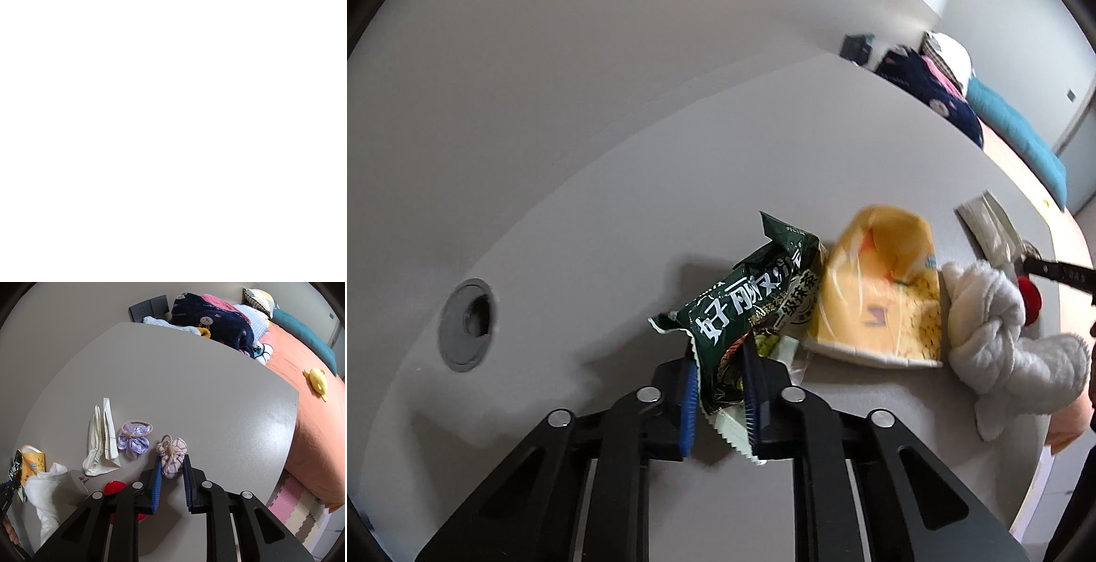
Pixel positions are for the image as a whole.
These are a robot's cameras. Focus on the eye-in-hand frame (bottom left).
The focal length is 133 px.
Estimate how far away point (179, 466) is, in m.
0.109
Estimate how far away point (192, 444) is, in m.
0.137
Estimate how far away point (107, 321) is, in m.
0.263
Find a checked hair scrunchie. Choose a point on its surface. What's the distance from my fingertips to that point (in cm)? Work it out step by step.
Where the fingertips would meet: at (173, 463), depth ≈ 12.9 cm
Checked hair scrunchie: at (172, 456), depth ≈ 11.0 cm
Ahead = object depth - fingertip depth = 11.0 - 12.9 = -1.9 cm
Right of the fingertips ≈ -0.1 cm
Down from the fingertips ≈ -1.1 cm
Straight-line distance = sqrt(ahead^2 + right^2 + down^2) = sqrt((-1.9)^2 + (-0.1)^2 + (-1.1)^2) = 2.2 cm
